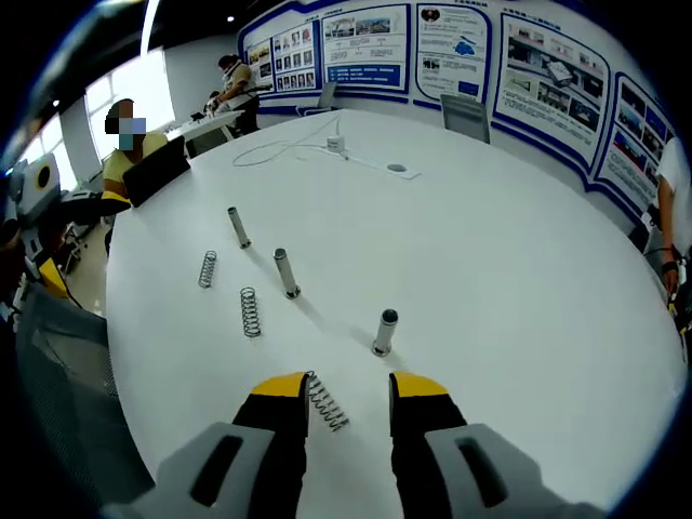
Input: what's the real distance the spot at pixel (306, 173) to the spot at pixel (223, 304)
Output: Roughly 30.9 centimetres.
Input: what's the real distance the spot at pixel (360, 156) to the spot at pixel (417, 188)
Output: Roughly 18.6 centimetres.
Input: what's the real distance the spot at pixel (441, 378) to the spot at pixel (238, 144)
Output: Roughly 86.0 centimetres.
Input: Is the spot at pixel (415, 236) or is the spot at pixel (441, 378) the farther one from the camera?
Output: The spot at pixel (415, 236) is further.
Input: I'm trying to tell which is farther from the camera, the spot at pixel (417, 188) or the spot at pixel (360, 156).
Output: My answer is the spot at pixel (360, 156).
